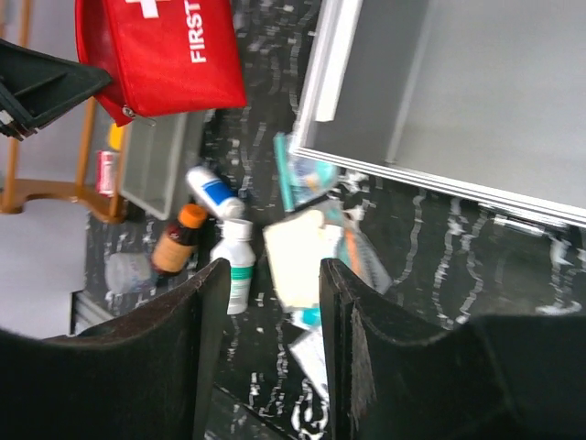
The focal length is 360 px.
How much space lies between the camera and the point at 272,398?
0.39m

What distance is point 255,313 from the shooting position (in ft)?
1.34

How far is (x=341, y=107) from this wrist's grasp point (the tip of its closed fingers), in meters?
0.12

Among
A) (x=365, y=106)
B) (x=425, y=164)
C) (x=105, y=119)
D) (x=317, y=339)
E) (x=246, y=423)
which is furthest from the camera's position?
(x=105, y=119)

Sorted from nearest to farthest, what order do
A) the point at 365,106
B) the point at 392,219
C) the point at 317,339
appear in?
the point at 365,106 < the point at 392,219 < the point at 317,339

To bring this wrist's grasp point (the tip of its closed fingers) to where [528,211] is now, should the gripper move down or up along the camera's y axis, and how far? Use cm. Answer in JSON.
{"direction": "up", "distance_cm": 2.1}

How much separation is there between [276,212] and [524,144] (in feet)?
0.76

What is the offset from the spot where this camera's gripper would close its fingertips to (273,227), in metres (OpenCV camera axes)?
(-0.013, -0.012, 0.222)

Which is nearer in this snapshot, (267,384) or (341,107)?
(341,107)

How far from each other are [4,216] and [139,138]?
1.101 ft

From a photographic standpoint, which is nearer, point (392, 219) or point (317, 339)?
point (392, 219)

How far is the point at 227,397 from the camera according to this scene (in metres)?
0.45

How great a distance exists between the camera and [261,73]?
15.68 inches

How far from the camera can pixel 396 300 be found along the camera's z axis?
299 millimetres

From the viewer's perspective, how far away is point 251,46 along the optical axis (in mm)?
409

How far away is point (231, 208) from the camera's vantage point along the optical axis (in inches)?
15.68

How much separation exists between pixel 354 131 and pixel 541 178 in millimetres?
125

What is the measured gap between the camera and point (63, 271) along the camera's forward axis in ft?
2.43

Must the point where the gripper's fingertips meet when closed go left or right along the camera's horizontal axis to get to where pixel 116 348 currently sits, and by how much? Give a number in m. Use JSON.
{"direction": "left", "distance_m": 0.018}

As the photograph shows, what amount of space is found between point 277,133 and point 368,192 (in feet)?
0.42

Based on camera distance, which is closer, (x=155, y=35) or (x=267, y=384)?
(x=155, y=35)

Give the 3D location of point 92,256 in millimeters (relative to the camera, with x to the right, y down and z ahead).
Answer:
(-401, 65, 712)

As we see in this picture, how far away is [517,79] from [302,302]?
25.0 cm

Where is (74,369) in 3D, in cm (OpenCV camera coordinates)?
(-2.8, 1.9, 4.6)

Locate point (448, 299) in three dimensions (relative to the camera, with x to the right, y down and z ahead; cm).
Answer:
(11.8, 5.8, 27.3)

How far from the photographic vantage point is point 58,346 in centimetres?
4.1

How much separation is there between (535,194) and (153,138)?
1.462 ft
